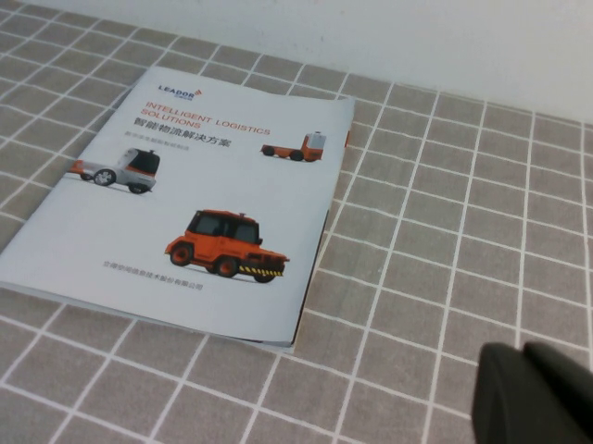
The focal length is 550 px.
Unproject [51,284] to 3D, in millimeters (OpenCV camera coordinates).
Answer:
(-166, 33, 387)

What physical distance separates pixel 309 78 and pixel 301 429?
0.397 m

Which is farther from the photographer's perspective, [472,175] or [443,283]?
[472,175]

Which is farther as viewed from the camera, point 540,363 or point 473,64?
point 473,64

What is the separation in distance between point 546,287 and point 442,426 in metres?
0.150

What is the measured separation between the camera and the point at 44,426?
0.317 m

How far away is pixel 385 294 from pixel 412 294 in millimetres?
20

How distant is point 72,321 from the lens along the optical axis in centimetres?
36.7

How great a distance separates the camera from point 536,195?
49.0cm

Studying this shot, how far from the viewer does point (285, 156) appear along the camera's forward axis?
1.650 ft

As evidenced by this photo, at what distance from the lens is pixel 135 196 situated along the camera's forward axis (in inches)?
17.85

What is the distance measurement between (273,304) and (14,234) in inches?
7.98

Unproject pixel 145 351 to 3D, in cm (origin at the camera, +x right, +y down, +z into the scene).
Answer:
(-9.3, 7.3, 35.5)

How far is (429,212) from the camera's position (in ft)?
1.530

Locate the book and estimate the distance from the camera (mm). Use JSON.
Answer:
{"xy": [185, 194], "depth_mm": 459}

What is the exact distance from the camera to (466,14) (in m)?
0.534

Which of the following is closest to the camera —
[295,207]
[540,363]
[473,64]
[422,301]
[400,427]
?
[540,363]

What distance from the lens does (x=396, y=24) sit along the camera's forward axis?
561 millimetres
